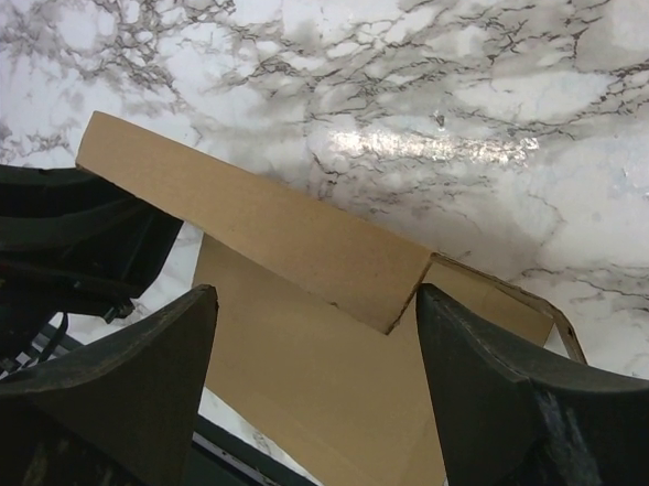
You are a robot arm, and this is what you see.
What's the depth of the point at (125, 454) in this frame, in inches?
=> 3.4 inches
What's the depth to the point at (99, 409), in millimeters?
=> 77 millimeters
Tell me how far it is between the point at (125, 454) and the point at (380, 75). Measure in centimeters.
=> 25.1 centimeters
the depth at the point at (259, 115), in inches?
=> 13.0 inches
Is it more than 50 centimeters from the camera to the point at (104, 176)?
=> no
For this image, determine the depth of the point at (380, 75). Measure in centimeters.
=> 27.3 centimeters
